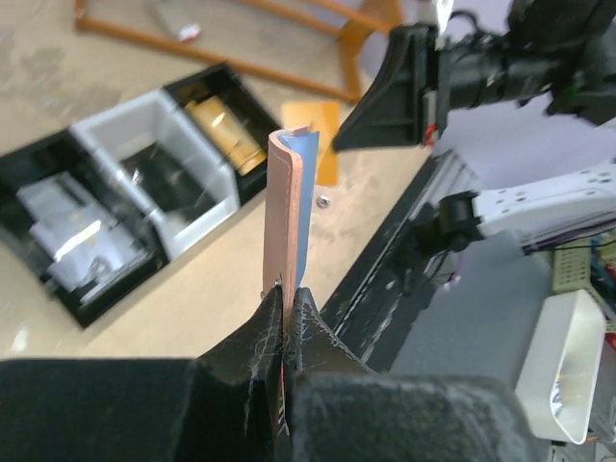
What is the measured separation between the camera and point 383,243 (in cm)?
69.6

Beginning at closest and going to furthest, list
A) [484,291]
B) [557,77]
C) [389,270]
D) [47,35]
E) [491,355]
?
[557,77], [47,35], [389,270], [491,355], [484,291]

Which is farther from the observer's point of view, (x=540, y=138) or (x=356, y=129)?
(x=540, y=138)

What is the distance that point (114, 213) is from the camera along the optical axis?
44.6 centimetres

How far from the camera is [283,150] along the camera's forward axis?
0.109 meters

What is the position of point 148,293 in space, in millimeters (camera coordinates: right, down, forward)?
(-204, 73, 463)

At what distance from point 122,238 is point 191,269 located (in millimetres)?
93

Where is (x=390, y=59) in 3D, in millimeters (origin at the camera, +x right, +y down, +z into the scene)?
(69, -156, 331)

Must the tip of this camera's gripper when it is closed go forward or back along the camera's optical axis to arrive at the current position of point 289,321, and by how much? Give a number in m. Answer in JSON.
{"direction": "back", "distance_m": 0.036}

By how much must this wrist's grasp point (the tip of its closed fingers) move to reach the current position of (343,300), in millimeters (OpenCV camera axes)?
(57, 83, 461)

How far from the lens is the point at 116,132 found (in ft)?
1.509

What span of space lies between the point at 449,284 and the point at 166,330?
1.742 feet

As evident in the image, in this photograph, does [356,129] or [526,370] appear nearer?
[356,129]

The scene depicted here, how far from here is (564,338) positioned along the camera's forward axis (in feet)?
2.448

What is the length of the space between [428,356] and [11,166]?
64.4 centimetres

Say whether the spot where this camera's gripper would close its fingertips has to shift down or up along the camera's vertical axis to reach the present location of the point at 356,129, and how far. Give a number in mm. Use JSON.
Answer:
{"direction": "up", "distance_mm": 125}

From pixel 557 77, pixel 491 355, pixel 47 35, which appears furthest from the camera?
pixel 491 355

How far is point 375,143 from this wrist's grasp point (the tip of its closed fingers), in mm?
255

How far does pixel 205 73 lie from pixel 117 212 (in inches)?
9.12

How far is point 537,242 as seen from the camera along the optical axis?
0.904 meters

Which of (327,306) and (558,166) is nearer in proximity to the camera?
(327,306)

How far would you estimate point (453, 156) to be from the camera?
90.0 centimetres

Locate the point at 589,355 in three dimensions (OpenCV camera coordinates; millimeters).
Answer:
(586, 257, 783)

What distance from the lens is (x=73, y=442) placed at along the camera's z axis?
0.094 ft

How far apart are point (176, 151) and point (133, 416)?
53.4 centimetres

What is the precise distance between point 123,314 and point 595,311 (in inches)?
37.07

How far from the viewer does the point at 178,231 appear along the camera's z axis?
0.496 meters
